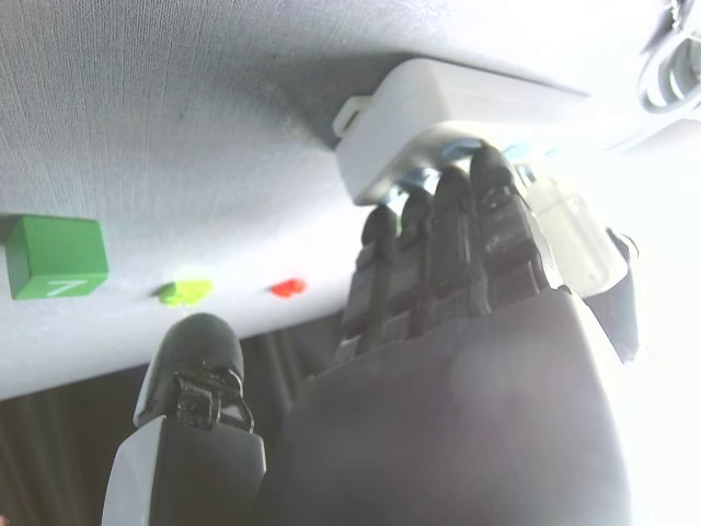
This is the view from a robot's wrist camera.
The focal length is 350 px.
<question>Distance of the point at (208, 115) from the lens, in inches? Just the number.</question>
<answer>4.6</answer>
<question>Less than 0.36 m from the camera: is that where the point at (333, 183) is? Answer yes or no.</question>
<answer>Yes.</answer>
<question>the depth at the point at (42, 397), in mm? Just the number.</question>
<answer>527</answer>
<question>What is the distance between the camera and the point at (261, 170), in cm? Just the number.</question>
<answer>15.8</answer>
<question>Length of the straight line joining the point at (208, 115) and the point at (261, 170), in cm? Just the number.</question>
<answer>4.3</answer>
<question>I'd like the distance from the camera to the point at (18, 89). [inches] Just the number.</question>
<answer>3.2</answer>
